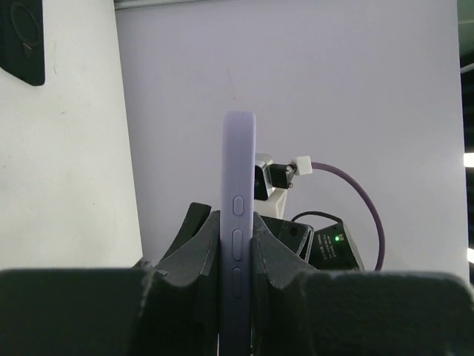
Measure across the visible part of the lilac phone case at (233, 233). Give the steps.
Actual size ≈ 1.1 cm
Edges: (220, 233), (252, 234)
Size in pixels = √((252 − 220)² + (234 − 233)²) = 32 px
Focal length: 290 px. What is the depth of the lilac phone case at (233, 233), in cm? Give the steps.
Distance = focal length × actual size ÷ size in pixels = 290 × 1.1 ÷ 32 = 10.0 cm
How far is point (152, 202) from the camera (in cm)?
83.1
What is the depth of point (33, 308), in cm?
3.2
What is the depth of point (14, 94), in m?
0.376
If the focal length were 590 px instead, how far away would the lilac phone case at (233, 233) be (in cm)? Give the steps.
Distance = focal length × actual size ÷ size in pixels = 590 × 1.1 ÷ 32 = 20.3 cm
